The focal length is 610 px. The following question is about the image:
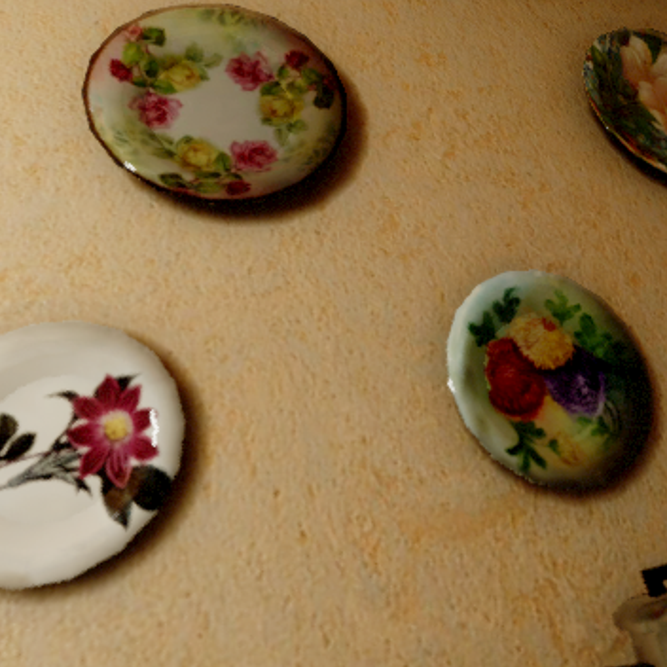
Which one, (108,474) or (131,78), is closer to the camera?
(108,474)

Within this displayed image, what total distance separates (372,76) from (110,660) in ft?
2.83

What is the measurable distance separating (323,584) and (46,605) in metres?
0.28

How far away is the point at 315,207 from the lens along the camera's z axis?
2.87 ft

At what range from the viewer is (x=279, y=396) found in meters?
0.77

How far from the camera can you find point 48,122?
846 millimetres

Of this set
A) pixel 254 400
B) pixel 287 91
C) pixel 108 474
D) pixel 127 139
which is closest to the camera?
pixel 108 474

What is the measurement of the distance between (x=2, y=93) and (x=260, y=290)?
0.46m

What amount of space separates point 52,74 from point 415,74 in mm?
574

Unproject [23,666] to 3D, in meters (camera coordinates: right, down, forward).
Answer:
(-0.29, 0.30, 0.65)

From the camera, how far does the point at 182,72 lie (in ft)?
2.95

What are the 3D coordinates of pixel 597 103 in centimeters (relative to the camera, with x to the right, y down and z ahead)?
(47, -41, 100)

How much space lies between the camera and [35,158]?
32.4 inches

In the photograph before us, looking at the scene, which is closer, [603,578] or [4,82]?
[603,578]

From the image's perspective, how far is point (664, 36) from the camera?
1.10 meters

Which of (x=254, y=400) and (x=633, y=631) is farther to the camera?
(x=254, y=400)

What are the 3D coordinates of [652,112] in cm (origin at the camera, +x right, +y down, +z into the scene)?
(60, -42, 106)

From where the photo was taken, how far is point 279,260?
0.84 m

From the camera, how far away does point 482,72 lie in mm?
1032

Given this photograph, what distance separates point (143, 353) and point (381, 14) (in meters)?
0.75

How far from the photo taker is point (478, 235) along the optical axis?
2.98ft

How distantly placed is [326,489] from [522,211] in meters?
0.52

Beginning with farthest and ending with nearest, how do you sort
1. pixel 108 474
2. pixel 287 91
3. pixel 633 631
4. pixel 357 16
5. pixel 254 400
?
1. pixel 357 16
2. pixel 287 91
3. pixel 254 400
4. pixel 108 474
5. pixel 633 631
